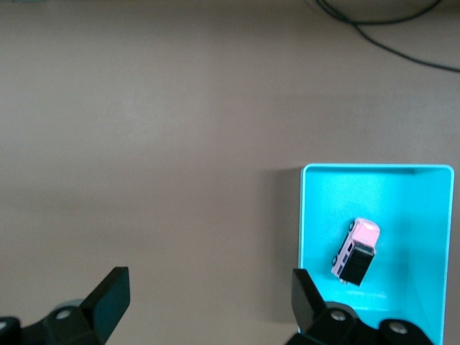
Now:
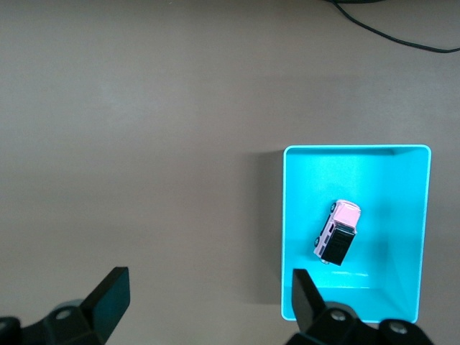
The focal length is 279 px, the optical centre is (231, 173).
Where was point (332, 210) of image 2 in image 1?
[350, 229]
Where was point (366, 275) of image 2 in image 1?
[386, 297]
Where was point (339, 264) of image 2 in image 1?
[358, 284]
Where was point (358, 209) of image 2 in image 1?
[377, 228]
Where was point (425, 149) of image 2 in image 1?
[448, 169]
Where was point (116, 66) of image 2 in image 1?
[139, 84]
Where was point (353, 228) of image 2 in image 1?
[372, 248]
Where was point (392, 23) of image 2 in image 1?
[412, 44]
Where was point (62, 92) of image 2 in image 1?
[87, 108]
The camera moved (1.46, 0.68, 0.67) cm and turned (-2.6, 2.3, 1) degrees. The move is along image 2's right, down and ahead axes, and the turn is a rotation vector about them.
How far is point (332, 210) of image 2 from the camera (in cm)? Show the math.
In image 1: (350, 229)
Lens distortion: small
Without the rotation = (350, 229) rotated by (2.6, -2.3, -1) degrees = (337, 213)
Disparity in x = 337 - 332 = 5 px, too small to triangulate
Depth: about 57.1 cm
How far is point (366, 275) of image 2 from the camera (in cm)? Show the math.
In image 1: (386, 297)
Lens distortion: small
Without the rotation = (386, 297) rotated by (2.6, -2.3, -1) degrees = (371, 277)
Disparity in x = 371 - 366 = 5 px, too small to triangulate
Depth: about 59.2 cm
